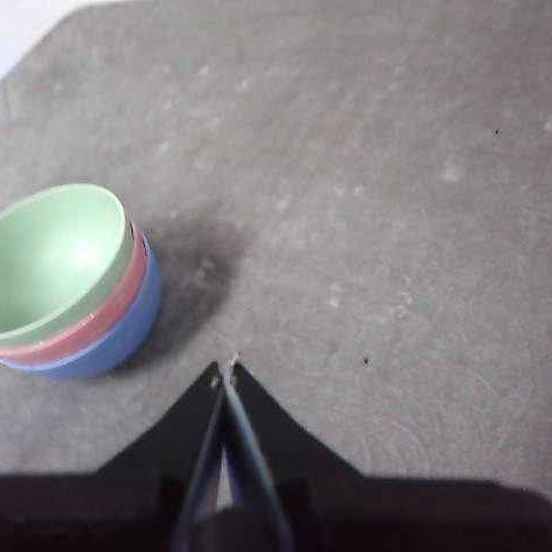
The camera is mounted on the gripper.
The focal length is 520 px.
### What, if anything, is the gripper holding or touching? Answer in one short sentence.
The gripper is not holding any object.

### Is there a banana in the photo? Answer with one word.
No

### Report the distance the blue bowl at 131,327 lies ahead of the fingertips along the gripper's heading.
0.237 m.

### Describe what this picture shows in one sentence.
A stack of green, pink and blue bowls sits on a mottled grey surface, with a dark gripper at the bottom of the view.

